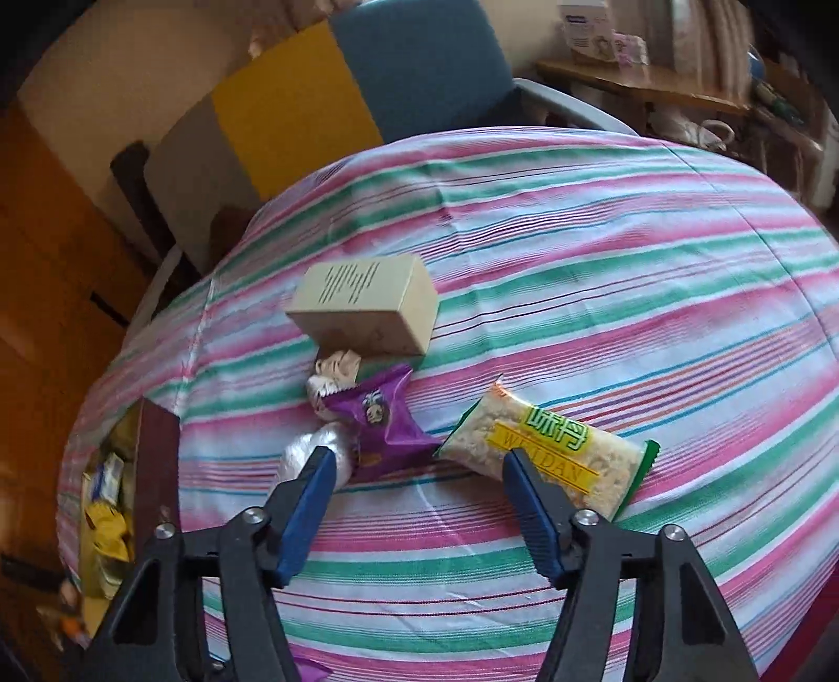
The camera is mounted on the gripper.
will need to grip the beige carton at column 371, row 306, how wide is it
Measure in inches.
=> 2.8
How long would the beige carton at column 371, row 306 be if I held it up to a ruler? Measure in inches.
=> 4.4
